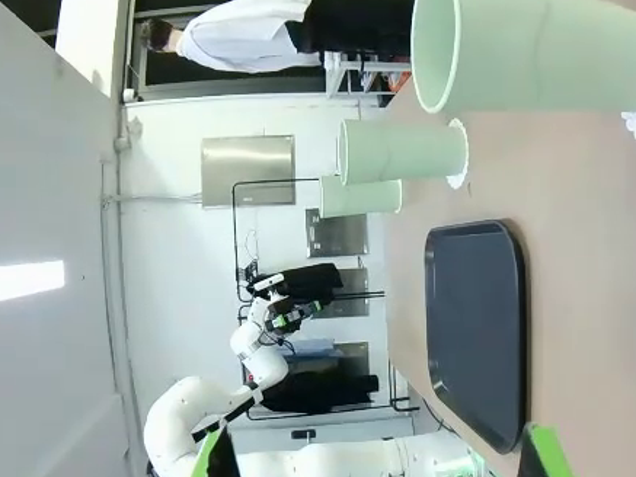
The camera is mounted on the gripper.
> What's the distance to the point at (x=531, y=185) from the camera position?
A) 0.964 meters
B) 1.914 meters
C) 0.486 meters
C)
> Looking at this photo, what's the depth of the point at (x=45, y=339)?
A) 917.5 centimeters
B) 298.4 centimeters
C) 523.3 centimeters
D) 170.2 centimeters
B)
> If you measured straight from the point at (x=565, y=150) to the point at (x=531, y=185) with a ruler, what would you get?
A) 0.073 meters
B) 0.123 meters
A)
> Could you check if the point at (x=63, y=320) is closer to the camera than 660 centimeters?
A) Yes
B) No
A)
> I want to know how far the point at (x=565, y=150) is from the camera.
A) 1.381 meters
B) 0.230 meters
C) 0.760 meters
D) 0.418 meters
D)
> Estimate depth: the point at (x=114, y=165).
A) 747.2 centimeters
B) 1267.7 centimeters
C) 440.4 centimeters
C)
